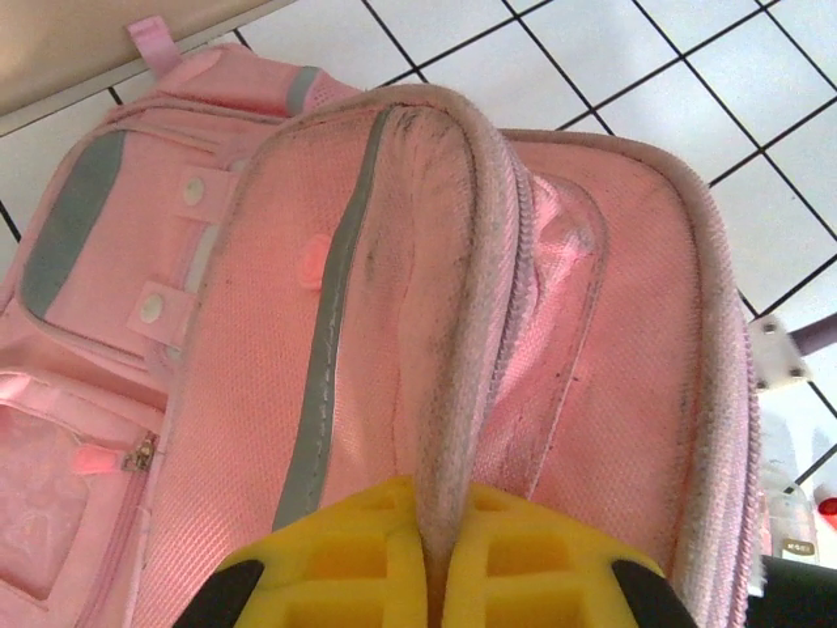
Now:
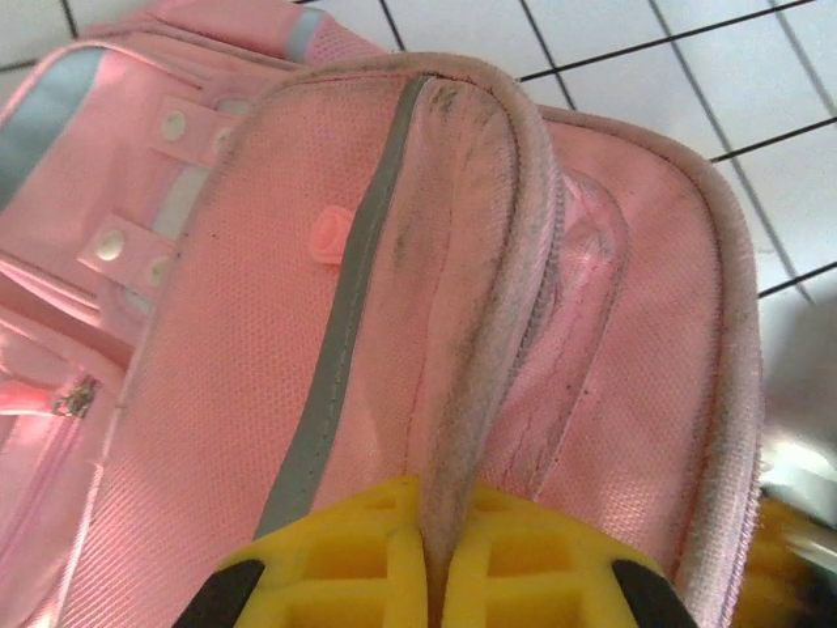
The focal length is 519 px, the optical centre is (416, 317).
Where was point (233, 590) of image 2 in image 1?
on the gripper
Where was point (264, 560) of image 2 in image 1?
on the gripper
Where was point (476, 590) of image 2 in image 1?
on the gripper
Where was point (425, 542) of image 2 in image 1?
on the gripper
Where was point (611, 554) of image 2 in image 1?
on the gripper
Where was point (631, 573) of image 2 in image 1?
on the gripper
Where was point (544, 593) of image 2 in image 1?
on the gripper
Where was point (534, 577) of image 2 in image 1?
on the gripper
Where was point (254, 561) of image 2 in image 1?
on the gripper
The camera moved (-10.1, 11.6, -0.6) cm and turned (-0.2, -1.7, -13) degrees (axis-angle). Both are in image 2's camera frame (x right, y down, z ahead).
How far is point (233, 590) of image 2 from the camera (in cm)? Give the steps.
Match in image 1: it moves with the camera, so can't triangulate
Depth ≈ 5.8 cm
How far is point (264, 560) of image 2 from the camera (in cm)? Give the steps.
Match in image 1: it moves with the camera, so can't triangulate
Depth ≈ 6.4 cm
